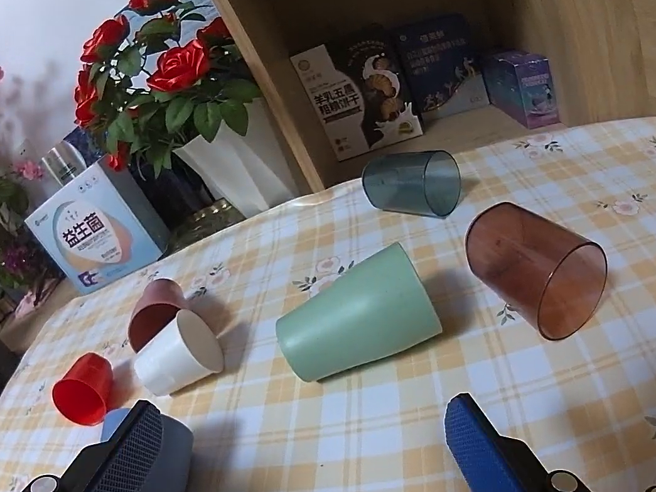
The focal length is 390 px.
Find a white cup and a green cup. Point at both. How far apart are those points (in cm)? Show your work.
White cup: at (182, 354), depth ≈ 31.9 cm
Green cup: at (377, 311), depth ≈ 24.9 cm
Difference across the image ≈ 15.5 cm
Depth difference = 31.9 − 24.9 = 7.0 cm
Total distance = √(difference across the image² + depth difference²) = √(15.5² + 7.0²) = 17.0 cm
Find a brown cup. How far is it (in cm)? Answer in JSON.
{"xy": [545, 269], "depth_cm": 19.7}
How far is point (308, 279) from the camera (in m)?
0.409
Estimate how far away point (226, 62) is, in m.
0.443
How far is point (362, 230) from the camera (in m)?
0.438
